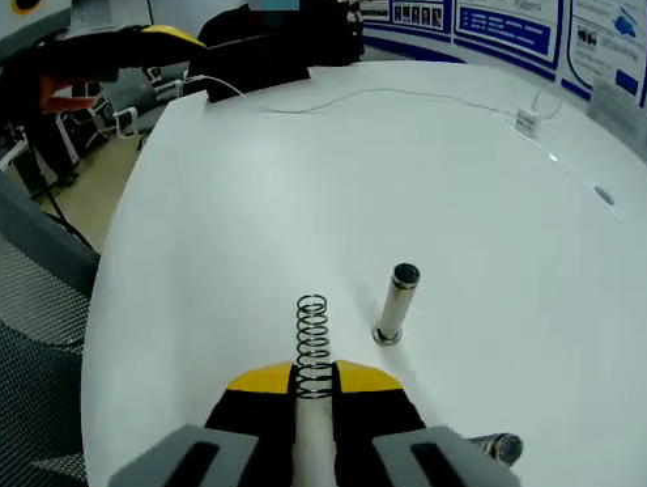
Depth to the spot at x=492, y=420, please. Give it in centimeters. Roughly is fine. 11 centimeters
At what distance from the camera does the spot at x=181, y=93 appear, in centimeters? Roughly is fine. 179 centimeters
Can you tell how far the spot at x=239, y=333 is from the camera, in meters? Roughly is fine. 0.15 meters
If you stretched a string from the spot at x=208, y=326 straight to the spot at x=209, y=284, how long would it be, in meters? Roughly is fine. 0.03 meters
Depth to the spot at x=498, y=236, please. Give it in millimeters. 192 millimeters
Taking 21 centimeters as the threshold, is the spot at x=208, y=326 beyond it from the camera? nope
